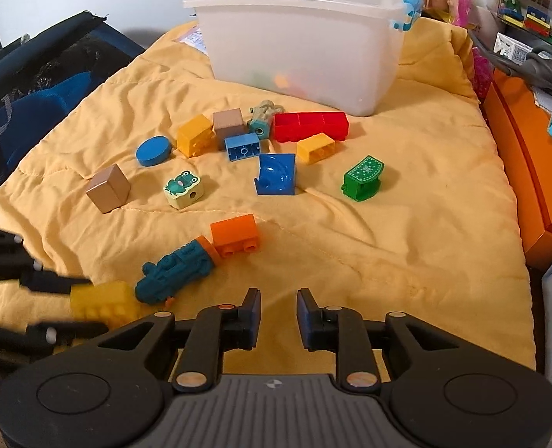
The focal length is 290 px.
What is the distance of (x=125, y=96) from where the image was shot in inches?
13.96

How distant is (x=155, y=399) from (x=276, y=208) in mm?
188

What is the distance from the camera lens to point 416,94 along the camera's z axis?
0.326 m

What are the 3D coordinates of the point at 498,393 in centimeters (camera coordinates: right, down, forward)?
(4.9, 3.8, 4.2)

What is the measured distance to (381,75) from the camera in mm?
270

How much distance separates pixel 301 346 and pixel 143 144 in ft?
0.839

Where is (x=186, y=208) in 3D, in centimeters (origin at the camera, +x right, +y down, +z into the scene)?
(-7.4, -1.3, 23.4)

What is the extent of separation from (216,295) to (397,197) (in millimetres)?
164

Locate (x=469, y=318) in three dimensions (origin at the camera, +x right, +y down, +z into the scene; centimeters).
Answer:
(13.0, 6.4, 15.6)

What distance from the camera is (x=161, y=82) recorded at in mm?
381

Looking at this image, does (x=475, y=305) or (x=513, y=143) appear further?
(x=513, y=143)

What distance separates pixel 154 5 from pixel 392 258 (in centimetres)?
108.1

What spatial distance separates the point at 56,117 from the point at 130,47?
12.31 inches

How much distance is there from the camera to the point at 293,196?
0.236 m

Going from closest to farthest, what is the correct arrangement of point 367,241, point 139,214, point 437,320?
point 437,320, point 367,241, point 139,214

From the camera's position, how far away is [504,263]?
173mm

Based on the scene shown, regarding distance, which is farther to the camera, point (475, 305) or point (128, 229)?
point (128, 229)

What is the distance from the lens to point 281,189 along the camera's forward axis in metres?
0.231

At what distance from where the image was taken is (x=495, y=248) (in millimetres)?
183

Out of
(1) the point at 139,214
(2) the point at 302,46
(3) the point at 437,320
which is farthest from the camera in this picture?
(2) the point at 302,46

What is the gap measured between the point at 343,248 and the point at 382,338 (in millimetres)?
115

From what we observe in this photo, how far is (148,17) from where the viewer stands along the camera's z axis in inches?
30.70

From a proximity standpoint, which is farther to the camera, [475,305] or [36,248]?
[36,248]
